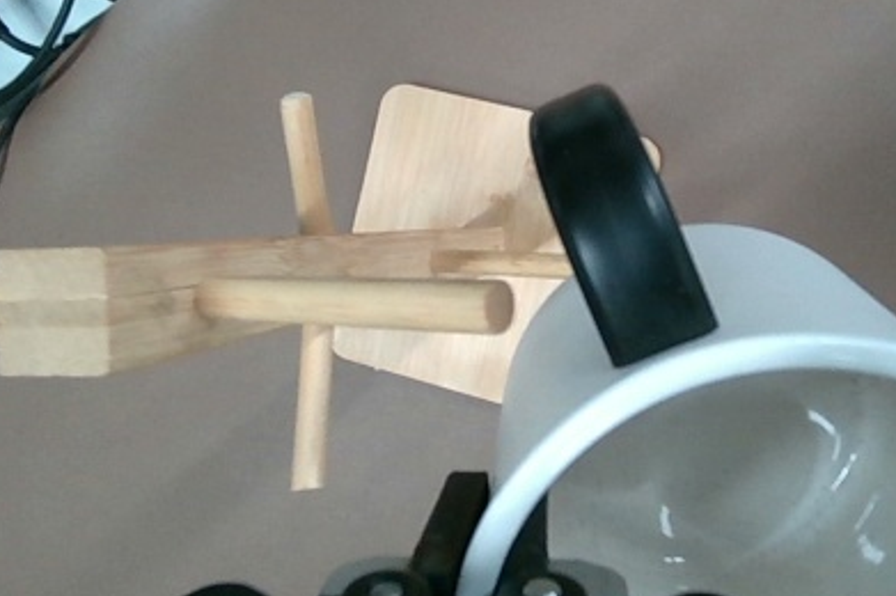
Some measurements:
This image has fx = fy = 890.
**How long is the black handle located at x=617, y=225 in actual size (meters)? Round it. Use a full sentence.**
The span of the black handle located at x=617, y=225 along its longest direction is 0.04 m.

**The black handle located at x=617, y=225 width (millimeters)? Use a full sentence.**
The true width of the black handle located at x=617, y=225 is 15 mm.

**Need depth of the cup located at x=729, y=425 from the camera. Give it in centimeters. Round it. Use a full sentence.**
The distance between the lens and the cup located at x=729, y=425 is 20 cm.

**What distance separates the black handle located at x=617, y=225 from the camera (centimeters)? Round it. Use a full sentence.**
From where the picture was taken, the black handle located at x=617, y=225 is about 12 cm away.

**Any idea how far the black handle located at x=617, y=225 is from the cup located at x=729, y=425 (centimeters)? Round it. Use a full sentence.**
From the black handle located at x=617, y=225 to the cup located at x=729, y=425 it is 10 cm.

